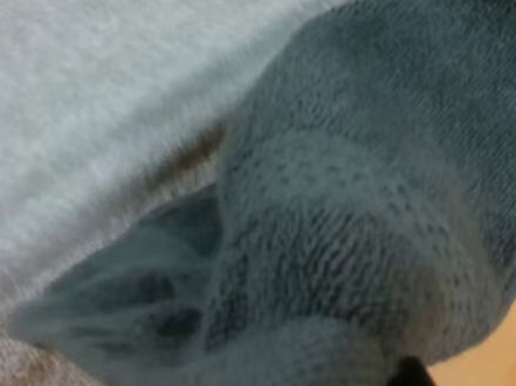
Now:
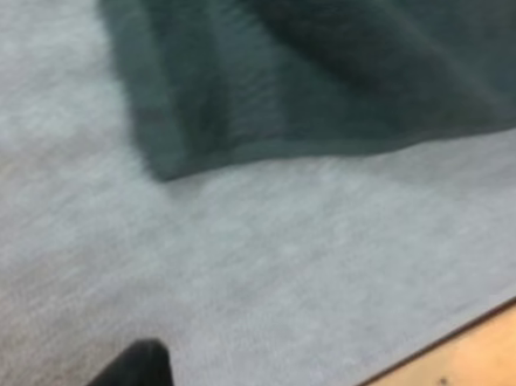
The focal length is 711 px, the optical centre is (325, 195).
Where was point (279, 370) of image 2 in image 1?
out of view
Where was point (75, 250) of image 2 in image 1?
out of view
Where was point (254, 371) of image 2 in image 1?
out of view
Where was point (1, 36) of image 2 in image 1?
out of view
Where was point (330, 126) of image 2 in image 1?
[168, 204]
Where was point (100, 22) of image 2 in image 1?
out of view
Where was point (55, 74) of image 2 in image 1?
out of view
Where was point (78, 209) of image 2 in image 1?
out of view
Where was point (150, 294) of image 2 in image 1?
out of view
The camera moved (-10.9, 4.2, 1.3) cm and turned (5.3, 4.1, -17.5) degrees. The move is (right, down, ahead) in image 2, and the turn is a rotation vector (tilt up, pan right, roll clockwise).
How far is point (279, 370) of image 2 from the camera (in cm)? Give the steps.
Match in image 1: out of view, so can't triangulate
Depth ~ 32.4 cm
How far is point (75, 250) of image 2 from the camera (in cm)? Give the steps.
Match in image 1: out of view, so can't triangulate
Depth ~ 29.5 cm
